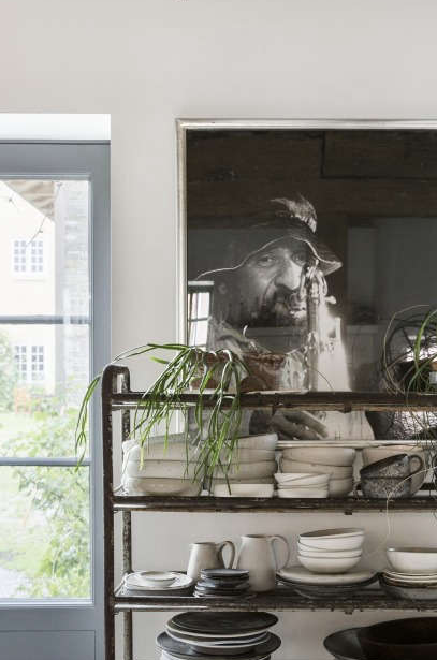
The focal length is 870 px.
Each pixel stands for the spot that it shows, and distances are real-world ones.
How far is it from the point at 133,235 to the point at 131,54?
1.65ft

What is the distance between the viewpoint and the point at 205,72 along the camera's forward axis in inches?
98.2

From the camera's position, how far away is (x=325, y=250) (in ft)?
8.01

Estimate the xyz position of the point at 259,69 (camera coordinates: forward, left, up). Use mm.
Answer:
(2490, -116, 723)

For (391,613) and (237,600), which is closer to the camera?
(237,600)

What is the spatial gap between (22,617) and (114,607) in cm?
84

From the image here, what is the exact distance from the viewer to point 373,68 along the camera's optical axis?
2.48m

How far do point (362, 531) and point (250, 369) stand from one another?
49 centimetres

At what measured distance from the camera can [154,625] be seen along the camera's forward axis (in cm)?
238

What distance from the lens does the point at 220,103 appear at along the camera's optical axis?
2.49m

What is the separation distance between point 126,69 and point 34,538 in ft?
4.79

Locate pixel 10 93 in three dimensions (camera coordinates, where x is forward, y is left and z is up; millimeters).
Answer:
(2521, 578, 653)

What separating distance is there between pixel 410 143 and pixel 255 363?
797mm

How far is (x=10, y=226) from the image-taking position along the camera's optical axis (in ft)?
9.28

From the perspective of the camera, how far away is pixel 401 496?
79.2 inches

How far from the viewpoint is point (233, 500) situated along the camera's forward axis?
1999mm

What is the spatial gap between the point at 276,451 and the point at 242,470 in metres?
0.15

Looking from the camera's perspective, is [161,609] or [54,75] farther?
[54,75]

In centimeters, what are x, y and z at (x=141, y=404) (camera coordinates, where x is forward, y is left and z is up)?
(205, 18, -18)

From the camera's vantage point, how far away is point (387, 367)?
2385 mm

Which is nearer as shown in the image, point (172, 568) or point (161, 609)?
point (161, 609)
